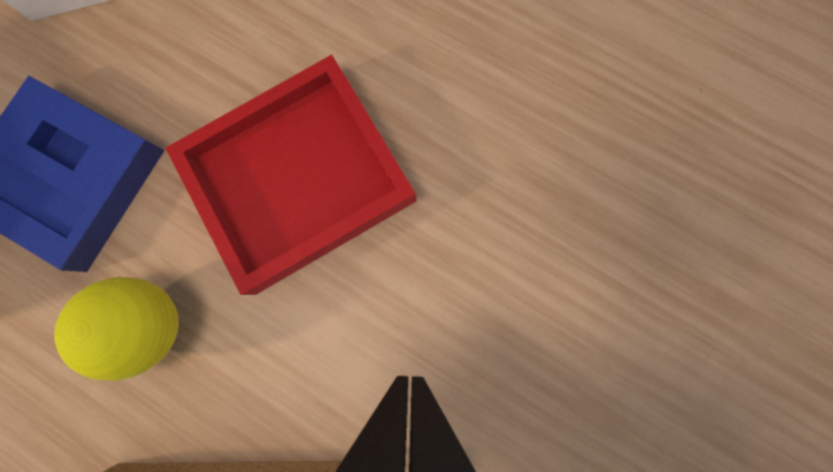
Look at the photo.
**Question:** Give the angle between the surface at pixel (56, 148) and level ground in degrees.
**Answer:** 0

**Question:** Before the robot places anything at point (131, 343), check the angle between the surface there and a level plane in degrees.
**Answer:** 50

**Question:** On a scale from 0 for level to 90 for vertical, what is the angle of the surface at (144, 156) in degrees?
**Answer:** 90

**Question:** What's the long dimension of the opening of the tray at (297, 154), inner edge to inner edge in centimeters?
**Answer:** 7.6

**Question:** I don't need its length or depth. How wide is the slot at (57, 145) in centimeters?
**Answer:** 1.4

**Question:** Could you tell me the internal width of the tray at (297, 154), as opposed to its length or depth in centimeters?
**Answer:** 6.6

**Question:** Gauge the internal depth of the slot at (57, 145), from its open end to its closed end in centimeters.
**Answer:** 0.9

